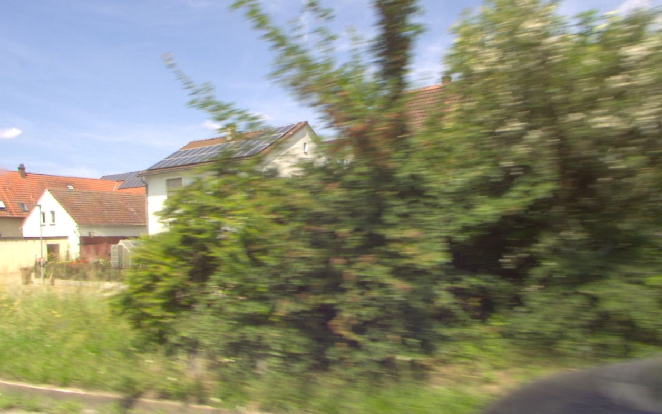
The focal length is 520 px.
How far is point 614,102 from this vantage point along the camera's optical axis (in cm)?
504

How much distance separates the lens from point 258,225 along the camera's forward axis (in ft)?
16.2

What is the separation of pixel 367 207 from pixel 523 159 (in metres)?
1.51

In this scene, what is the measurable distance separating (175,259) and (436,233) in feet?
8.68

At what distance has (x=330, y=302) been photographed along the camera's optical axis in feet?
14.6

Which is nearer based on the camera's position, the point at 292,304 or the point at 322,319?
the point at 292,304

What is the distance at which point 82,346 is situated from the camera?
20.1 ft

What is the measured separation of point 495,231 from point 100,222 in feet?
138

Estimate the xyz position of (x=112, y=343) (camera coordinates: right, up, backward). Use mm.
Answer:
(-2567, -1541, -5930)

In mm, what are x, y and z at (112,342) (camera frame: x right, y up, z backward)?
(-2648, -1575, -6120)

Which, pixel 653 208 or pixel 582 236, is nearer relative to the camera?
pixel 653 208

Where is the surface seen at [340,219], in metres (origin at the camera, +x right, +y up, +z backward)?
(0.09, -0.11, -4.61)

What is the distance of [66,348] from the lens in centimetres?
611

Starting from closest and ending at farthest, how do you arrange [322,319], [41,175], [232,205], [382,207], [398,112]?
[398,112] < [382,207] < [322,319] < [232,205] < [41,175]

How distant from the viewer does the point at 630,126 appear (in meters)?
4.43

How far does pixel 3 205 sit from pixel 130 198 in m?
12.6

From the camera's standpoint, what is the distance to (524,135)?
4953 millimetres

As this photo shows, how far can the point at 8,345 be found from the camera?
20.6 feet

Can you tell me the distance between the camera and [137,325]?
223 inches

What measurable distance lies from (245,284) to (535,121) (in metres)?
3.46

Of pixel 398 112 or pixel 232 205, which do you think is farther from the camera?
pixel 232 205

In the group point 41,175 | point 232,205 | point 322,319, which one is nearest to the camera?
point 322,319

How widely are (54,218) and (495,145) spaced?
45.2 m
